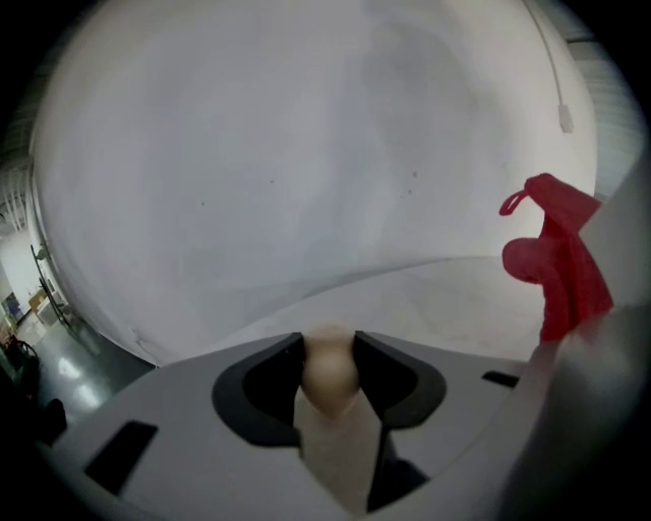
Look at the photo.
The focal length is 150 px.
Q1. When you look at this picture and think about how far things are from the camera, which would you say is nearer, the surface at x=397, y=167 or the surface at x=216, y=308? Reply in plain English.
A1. It's the surface at x=397, y=167.

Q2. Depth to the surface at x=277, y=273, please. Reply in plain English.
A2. 24.9 cm, roughly.

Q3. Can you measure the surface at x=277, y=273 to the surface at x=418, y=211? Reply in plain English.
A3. Roughly 25.6 cm.

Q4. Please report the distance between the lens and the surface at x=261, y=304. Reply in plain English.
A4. Somewhere near 26.9 cm.

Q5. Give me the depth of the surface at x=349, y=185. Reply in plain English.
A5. 20.2 cm from the camera.

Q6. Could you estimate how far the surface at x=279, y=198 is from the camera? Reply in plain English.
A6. Roughly 20.2 cm.

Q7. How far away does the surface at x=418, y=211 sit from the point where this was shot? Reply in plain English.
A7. Looks like 22.3 cm.

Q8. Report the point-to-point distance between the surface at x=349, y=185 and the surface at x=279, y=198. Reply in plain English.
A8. Just about 10.0 cm.

